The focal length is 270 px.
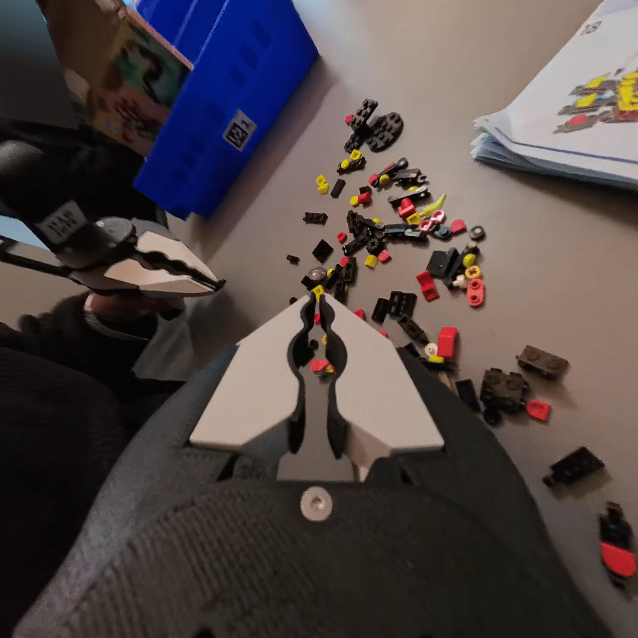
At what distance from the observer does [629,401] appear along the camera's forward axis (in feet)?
0.355

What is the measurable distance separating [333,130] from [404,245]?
17.2cm

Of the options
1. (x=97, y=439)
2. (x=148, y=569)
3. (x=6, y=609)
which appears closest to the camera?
(x=148, y=569)

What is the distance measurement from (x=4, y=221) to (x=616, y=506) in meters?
1.727

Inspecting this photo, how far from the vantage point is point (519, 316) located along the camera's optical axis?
138 mm

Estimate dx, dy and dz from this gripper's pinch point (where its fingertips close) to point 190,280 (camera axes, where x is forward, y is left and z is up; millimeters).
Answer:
(90, 117, 20)

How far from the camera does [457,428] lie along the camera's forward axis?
0.068 m

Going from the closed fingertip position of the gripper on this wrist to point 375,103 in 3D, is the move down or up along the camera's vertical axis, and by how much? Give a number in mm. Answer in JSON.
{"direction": "up", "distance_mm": 168}

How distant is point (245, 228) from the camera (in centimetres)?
34.5

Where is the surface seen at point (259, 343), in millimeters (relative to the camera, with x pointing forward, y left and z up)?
(96, 21, -9)

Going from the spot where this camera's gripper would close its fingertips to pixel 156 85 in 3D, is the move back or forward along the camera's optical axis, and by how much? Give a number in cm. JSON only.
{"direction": "forward", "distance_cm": 20.0}

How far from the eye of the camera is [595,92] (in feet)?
0.419

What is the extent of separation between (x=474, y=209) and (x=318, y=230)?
131mm

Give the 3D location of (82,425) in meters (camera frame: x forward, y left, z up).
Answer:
(0.276, 0.243, -0.110)

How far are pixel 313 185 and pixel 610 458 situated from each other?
283 mm

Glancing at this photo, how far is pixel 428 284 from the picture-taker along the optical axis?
17.0 cm

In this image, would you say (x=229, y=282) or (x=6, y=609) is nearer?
(x=6, y=609)

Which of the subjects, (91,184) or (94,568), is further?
(91,184)

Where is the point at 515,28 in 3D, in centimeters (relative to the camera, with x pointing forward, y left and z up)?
(17.6, -13.0, 19.1)

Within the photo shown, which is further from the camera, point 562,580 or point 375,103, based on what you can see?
point 375,103

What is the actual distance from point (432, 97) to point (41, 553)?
1.475ft

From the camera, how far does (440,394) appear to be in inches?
3.03

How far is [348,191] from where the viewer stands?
9.44 inches

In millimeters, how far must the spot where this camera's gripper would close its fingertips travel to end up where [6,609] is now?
286

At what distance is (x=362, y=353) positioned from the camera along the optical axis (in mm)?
92

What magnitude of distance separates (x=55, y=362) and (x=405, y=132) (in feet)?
1.462

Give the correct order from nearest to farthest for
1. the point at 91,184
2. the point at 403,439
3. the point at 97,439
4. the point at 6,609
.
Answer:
1. the point at 403,439
2. the point at 6,609
3. the point at 97,439
4. the point at 91,184
